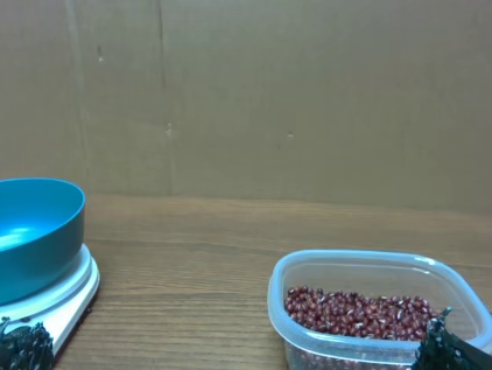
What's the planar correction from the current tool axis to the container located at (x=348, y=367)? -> The offset is 7.6 cm to the right and 13.7 cm down.
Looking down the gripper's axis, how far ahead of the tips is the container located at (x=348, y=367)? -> Looks like 12.0 cm.
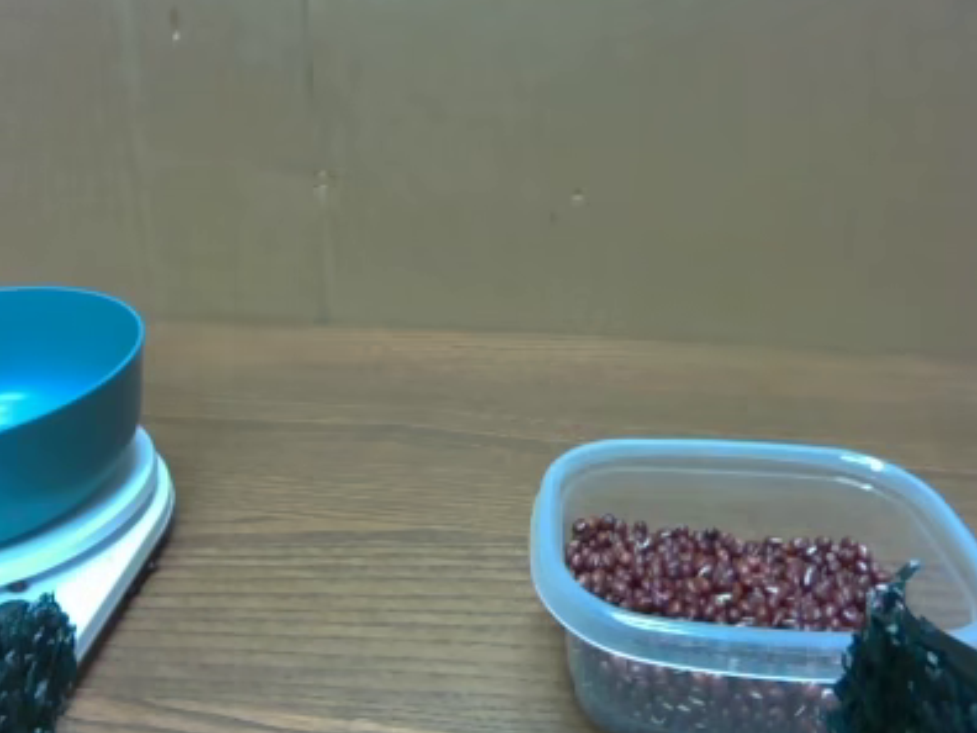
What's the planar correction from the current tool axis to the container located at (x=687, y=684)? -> The offset is 7.2 cm to the right and 13.6 cm down.
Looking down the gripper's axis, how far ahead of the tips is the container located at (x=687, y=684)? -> Looks like 12.1 cm.
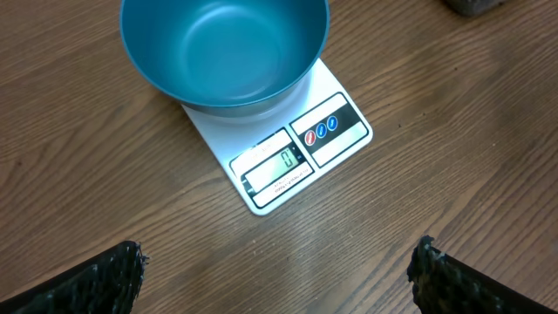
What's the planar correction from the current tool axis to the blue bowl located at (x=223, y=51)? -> The offset is 5.7 cm to the left and 4.2 cm up.
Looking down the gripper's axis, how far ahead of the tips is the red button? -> Looks like 20.0 cm.
